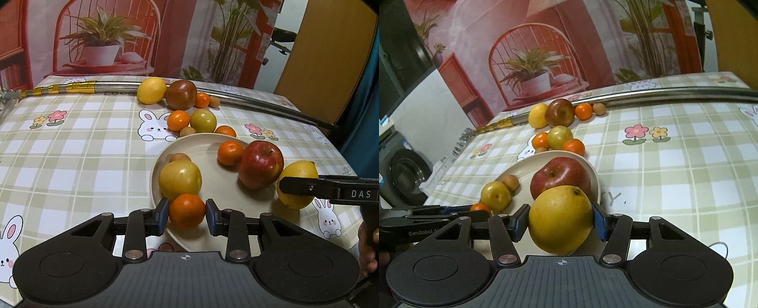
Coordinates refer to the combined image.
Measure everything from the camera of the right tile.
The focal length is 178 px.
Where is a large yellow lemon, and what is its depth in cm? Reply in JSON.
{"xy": [560, 219], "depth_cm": 10.8}
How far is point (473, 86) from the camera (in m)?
0.793
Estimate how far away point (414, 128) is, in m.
1.150
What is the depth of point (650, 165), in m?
0.217
